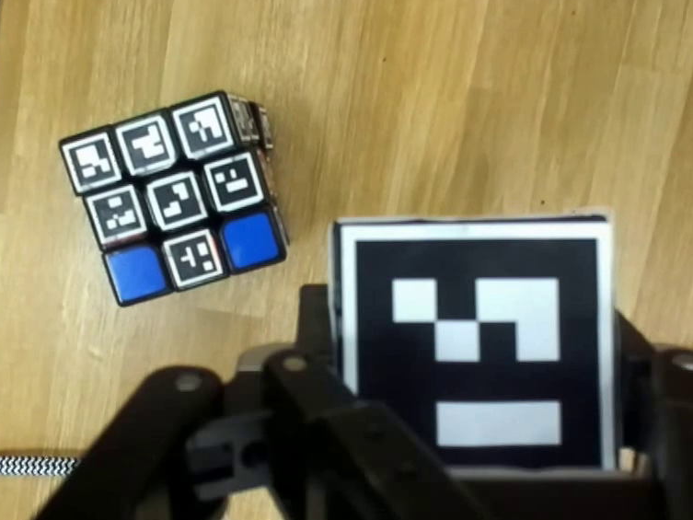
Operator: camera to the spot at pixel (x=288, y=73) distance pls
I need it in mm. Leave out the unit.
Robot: 251
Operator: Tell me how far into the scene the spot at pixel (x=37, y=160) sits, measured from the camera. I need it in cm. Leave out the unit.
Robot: 25.5
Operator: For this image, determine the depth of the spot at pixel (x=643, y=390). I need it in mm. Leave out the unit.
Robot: 129
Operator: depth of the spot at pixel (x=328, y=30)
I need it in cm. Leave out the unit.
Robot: 24.8
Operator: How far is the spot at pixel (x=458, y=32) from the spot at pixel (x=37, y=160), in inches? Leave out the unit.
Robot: 6.6
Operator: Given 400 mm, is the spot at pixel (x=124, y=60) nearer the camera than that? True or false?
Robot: True.
